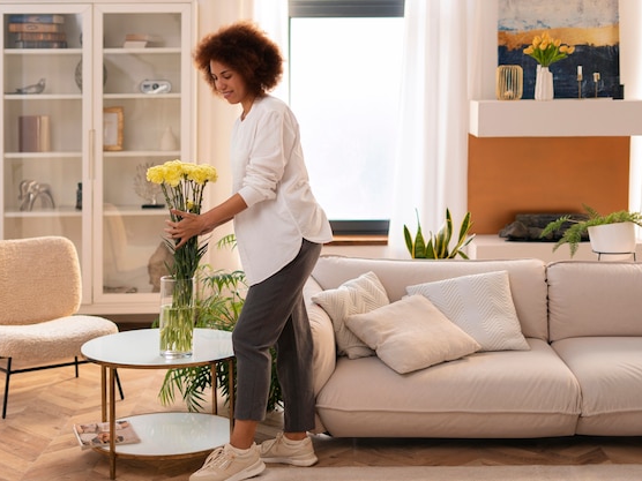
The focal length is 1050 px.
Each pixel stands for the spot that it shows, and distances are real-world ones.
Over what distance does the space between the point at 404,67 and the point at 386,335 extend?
2477 mm

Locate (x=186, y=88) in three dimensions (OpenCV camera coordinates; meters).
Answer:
(-0.73, -0.83, 5.70)

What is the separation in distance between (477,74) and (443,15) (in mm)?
384

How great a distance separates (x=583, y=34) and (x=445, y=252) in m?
1.84

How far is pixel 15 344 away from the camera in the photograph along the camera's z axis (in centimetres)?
438

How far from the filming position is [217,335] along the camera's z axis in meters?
4.02

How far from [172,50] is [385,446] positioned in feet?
8.95

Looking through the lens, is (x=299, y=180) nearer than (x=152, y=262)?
Yes

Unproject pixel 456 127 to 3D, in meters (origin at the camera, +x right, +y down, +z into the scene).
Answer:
(0.77, -0.64, 6.01)

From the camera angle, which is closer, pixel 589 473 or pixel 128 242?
pixel 589 473

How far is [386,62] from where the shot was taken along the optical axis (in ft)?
20.8

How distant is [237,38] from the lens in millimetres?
3465

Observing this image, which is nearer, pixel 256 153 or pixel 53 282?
pixel 256 153

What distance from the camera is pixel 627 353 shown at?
3.93 metres

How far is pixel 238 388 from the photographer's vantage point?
3.57 m

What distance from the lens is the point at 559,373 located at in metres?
3.77

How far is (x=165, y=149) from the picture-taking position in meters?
5.82

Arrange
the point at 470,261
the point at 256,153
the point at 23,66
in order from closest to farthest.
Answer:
the point at 256,153 < the point at 470,261 < the point at 23,66

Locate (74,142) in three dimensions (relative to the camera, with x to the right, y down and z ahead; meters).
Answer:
(-1.36, -0.54, 5.81)

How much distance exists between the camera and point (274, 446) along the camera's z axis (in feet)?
12.3

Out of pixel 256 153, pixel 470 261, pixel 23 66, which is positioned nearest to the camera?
pixel 256 153

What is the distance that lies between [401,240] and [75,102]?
6.51 feet

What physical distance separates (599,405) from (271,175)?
1418mm
